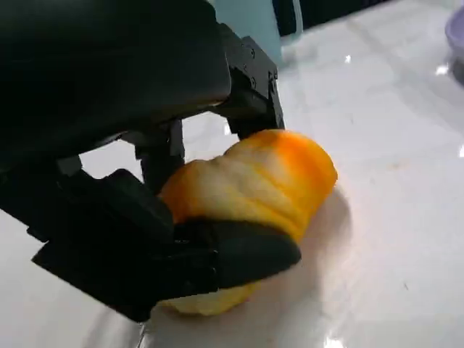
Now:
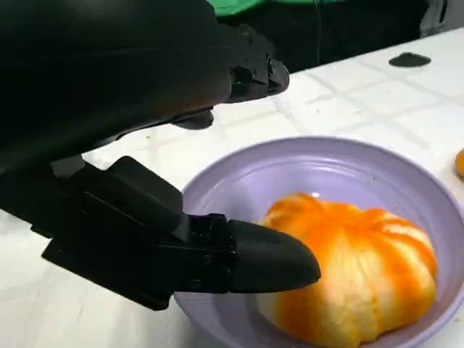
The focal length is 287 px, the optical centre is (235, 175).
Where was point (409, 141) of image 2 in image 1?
out of view
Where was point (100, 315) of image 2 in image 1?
[385, 108]
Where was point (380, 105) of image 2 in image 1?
out of view
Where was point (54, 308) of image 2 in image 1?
[326, 110]
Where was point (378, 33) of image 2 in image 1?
out of view
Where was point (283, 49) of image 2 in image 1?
out of view
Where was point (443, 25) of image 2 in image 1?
out of view
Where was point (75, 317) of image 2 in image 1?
[354, 112]
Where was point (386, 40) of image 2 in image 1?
out of view
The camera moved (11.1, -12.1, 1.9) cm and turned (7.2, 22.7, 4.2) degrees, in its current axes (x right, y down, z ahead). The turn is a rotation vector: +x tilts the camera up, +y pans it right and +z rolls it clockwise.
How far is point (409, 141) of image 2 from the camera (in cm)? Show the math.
Same point in image 1: out of view, so can't triangulate
Depth by eye ≈ 28.5 cm
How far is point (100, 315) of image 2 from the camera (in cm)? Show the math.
Same point in image 1: (385, 108)
Lens distortion: small
Corrected for the turn = (385, 108) rotated by (-7.2, -22.7, -4.2) degrees = (255, 145)
Shift in y = 145 - 315 = -170 px
Pixels from centre = 145 - 175 = -30 px
Depth = (focal length * move down - pixels from centre * move ahead) / shift = (287 * (-12.1) - (-30) * 1.9) / (-170) = (-3472.7 - (-57)) / (-170) = -3415.7 / (-170) = 20.1 cm
